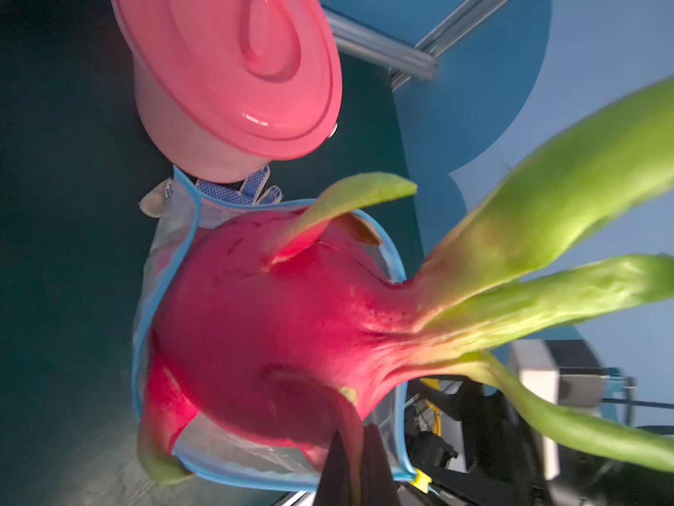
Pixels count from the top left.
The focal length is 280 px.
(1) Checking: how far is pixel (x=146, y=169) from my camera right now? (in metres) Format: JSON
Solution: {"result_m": 0.379}
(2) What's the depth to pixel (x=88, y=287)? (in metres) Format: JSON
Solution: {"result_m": 0.334}
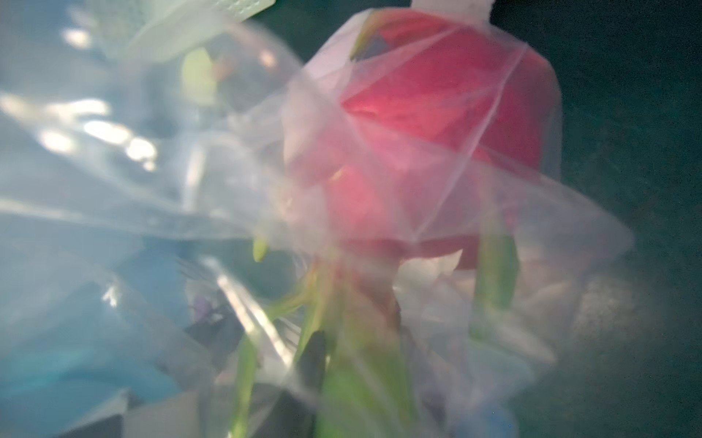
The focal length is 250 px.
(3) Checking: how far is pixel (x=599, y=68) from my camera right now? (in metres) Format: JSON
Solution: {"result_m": 0.146}
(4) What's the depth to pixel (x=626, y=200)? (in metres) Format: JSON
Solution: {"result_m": 0.150}
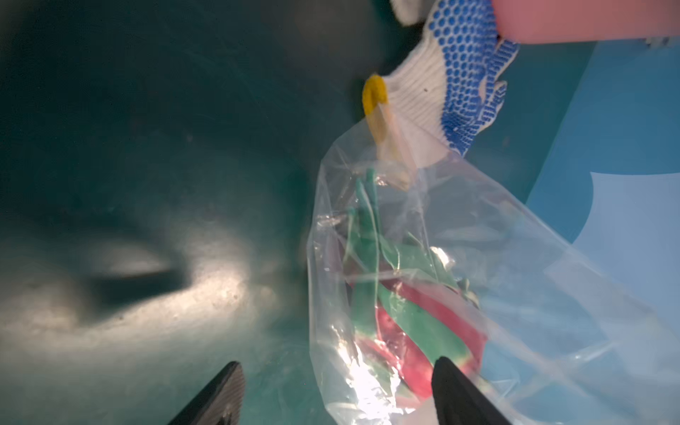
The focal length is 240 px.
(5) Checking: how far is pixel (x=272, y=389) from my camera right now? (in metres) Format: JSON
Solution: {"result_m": 0.174}
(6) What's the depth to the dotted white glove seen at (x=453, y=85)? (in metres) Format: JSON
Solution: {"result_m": 0.139}
